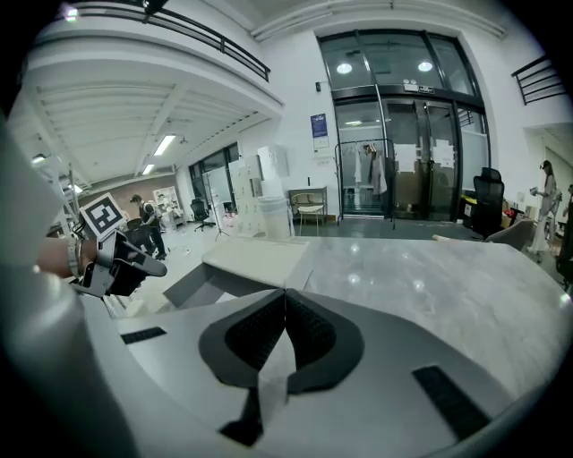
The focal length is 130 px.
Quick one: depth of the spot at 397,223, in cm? approximately 215.2 cm
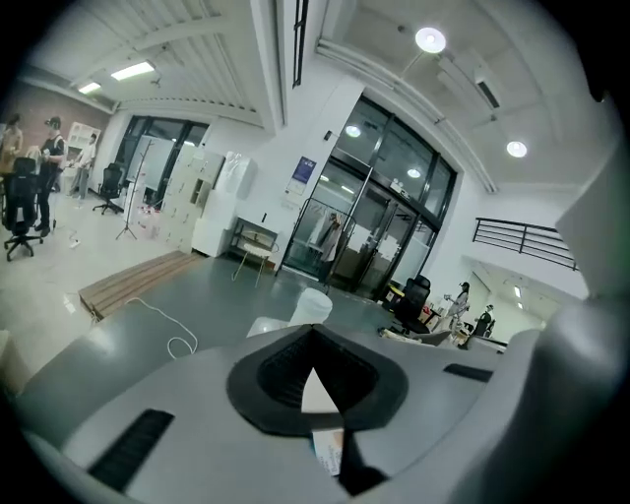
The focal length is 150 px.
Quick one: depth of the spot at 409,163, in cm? approximately 291.2 cm
